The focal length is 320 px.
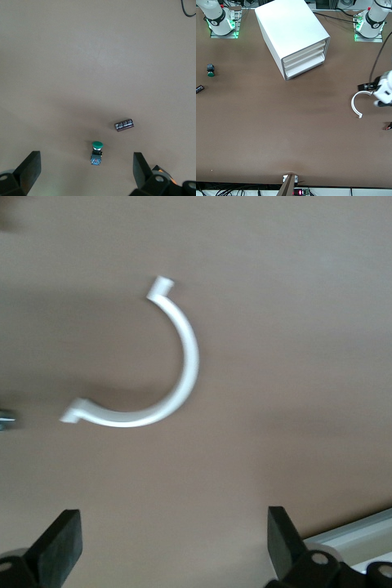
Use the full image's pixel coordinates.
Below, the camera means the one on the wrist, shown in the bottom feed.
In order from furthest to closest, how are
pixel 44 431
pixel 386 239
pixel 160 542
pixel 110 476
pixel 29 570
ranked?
pixel 160 542, pixel 110 476, pixel 44 431, pixel 386 239, pixel 29 570

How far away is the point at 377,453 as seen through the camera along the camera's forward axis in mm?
438

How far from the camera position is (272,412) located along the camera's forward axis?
40.0 cm

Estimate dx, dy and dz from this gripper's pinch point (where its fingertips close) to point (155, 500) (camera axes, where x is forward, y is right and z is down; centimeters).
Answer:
(27.2, -4.6, 8.7)

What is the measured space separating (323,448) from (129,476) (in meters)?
0.264

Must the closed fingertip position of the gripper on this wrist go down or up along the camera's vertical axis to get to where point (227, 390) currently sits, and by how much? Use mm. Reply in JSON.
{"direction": "up", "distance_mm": 67}

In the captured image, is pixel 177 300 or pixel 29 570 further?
pixel 177 300

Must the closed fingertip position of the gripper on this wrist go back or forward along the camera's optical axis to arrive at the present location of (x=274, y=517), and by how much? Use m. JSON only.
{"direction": "back", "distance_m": 0.026}

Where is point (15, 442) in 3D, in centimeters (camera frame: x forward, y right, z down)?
(38.5, -22.1, 6.2)

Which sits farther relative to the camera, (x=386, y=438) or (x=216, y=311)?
(x=386, y=438)

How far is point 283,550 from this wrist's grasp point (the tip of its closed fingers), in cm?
6.3

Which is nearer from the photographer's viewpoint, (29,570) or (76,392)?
(29,570)

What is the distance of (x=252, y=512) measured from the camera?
457 millimetres

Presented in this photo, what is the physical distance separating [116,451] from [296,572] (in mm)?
332

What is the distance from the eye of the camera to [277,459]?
427mm

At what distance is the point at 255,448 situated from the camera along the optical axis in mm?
418

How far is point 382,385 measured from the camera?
400 mm

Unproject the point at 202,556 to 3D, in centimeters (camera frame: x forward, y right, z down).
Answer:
(48.1, 1.1, 25.3)

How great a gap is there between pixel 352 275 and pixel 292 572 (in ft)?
1.123

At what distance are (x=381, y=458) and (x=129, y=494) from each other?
355 mm

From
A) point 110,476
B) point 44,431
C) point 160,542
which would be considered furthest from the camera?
point 160,542

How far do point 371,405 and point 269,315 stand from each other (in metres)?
0.186

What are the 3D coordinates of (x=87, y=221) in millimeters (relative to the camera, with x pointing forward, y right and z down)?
(308, -106, -166)

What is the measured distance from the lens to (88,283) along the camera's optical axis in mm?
328

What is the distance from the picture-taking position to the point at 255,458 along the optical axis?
42.4 centimetres

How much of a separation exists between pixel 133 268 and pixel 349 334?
0.257 metres

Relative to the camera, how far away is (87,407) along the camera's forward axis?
364 millimetres
